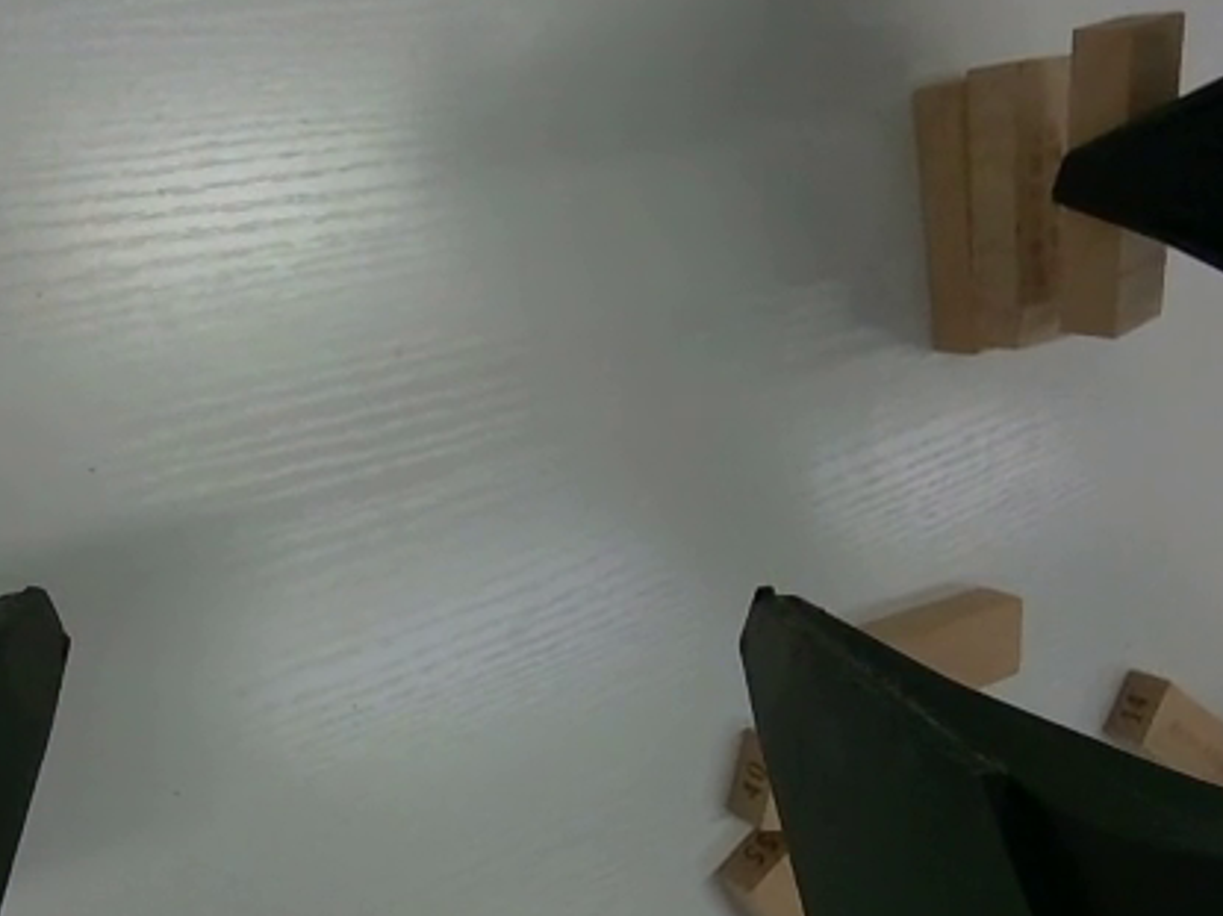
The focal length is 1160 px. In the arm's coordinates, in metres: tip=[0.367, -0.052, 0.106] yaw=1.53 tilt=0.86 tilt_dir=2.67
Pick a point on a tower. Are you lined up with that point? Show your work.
Tower: at (1027, 184)
Going straight down, the gripper lands at: (197, 520)
Error right in the picture: about 0.213 m
Error up in the picture: about 0.077 m
Picture right, in the arm's axes = (cos(yaw), sin(yaw)) = (cos(1.53), sin(1.53)) = (0.041, 0.999)
Picture up, in the arm's axes = (-sin(yaw), cos(yaw)) = (-0.999, 0.041)
Move = error right * picture right + error up * picture up = 0.213 * (0.041, 0.999) + 0.077 * (-0.999, 0.041) = (-0.068, 0.216) m
New position = tip + move = (0.367, -0.052) + (-0.068, 0.216) = (0.299, 0.164) m
Distance to move = sqrt((-0.068)^2 + 0.216^2) = 0.226 m
Lined up (within 0.02 m)? 0.226 >= 0.02, so no
